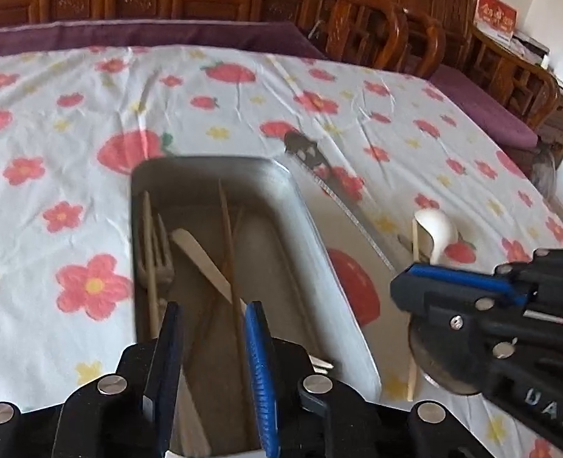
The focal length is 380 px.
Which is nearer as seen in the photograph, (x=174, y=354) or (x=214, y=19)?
(x=174, y=354)

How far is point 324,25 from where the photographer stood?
1.053 metres

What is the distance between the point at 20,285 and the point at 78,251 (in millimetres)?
52

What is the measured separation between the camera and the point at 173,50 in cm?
55.2

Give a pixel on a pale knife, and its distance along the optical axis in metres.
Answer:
(201, 254), 0.259 metres

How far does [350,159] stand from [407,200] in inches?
3.25

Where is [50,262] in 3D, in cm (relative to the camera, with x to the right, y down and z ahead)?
(-16.8, 2.6, 23.6)

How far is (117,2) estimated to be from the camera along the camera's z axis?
3.114 feet

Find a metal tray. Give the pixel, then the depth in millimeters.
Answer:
[285,242], 305 millimeters

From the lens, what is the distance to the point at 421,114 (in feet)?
1.976

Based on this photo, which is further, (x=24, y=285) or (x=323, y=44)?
(x=323, y=44)

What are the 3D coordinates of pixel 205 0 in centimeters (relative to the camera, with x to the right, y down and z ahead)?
(-22.1, -74.7, 104.1)

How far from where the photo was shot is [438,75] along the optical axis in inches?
45.90

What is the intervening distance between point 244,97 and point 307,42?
729mm

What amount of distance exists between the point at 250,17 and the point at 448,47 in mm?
900

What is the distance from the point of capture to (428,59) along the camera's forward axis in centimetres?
82.2

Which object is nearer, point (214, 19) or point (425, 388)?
point (425, 388)

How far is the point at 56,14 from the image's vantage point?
0.893m

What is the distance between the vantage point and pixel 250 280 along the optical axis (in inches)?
10.85
